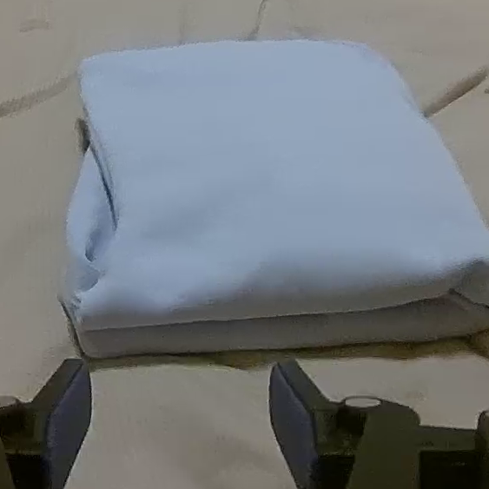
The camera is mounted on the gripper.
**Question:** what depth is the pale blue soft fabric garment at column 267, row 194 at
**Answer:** The depth is 32.6 cm.

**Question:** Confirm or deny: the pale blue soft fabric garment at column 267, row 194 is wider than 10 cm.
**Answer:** yes

